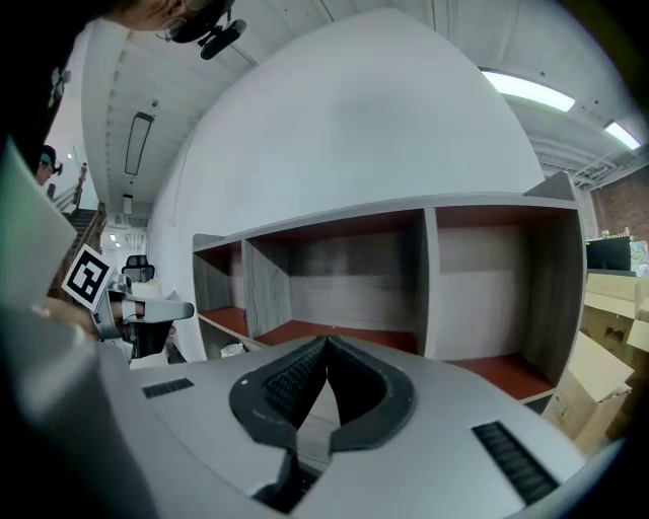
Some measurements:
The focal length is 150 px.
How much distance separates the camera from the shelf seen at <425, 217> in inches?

5.9 inches

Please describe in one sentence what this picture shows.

A wide-angle view from a gripper shows its dark jaws in front of a grey shelving unit with reddish-brown inner surfaces against a white wall, with cardboard boxes to the right and people partly visible on the left.

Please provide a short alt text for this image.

Fisheye view of a gripper facing an empty-looking grey shelving unit in an indoor space.

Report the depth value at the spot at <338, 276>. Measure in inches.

13.1 inches

